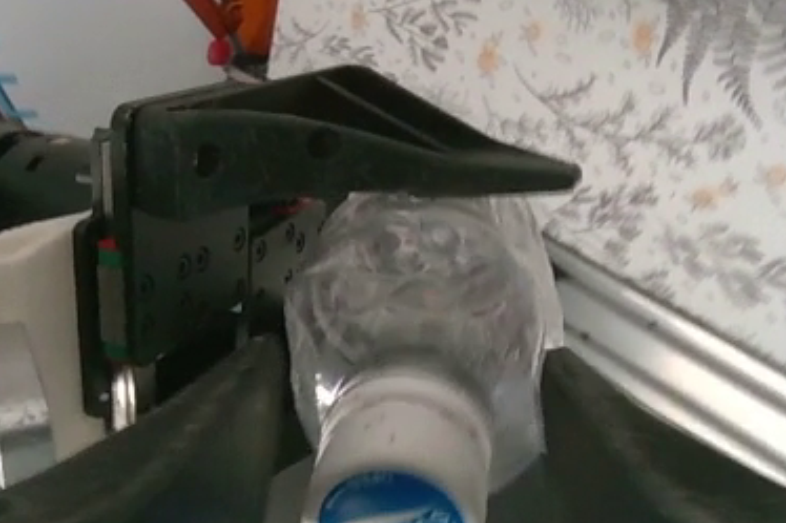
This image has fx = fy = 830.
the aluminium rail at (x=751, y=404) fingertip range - 0.346 metres
